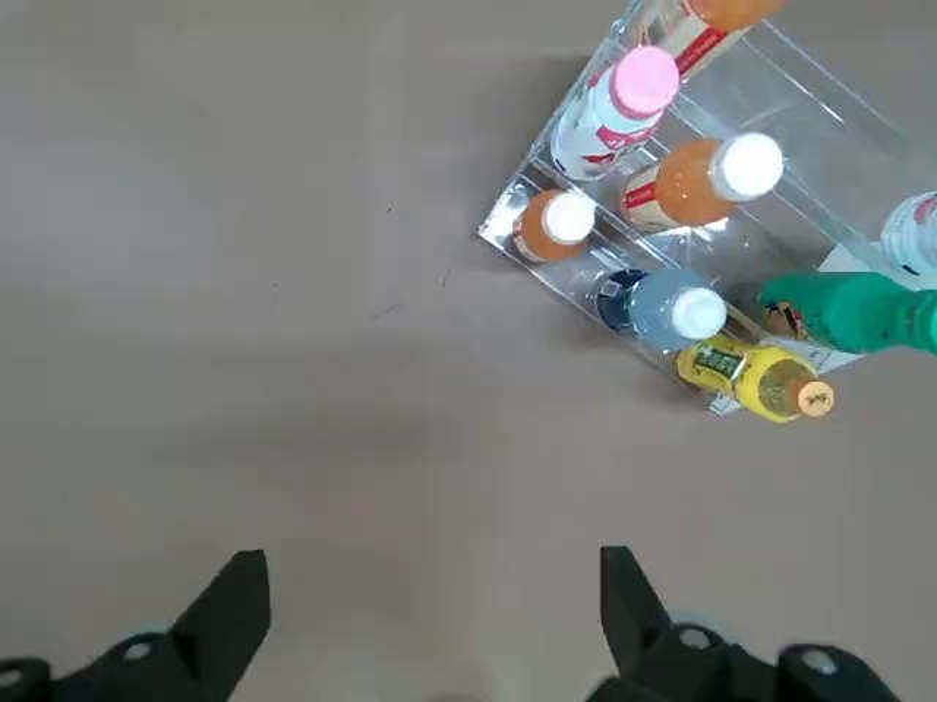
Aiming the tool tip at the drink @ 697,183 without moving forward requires 160 millimetres right and 142 millimetres up.
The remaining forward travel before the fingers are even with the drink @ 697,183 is 242 millimetres.
